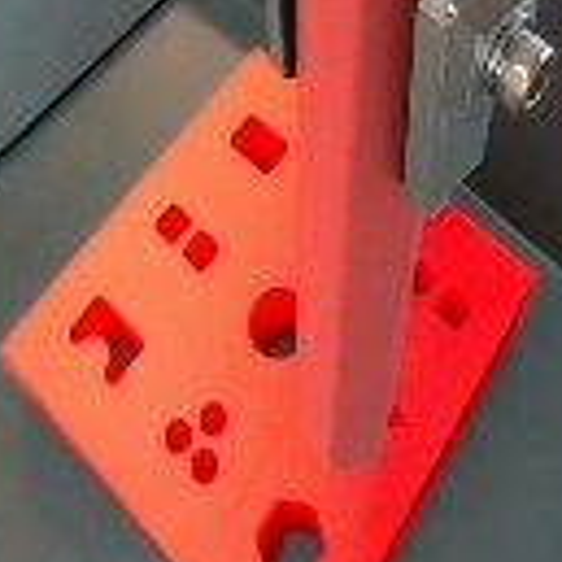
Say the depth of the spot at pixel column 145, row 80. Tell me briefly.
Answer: Its depth is about 546 mm.
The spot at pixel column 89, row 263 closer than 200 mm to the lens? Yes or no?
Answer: No.
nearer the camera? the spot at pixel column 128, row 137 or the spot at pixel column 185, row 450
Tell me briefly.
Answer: I'd say the spot at pixel column 185, row 450.
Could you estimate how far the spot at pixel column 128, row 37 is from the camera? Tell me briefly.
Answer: Roughly 564 mm.
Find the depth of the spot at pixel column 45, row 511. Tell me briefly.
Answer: Somewhere near 428 mm.
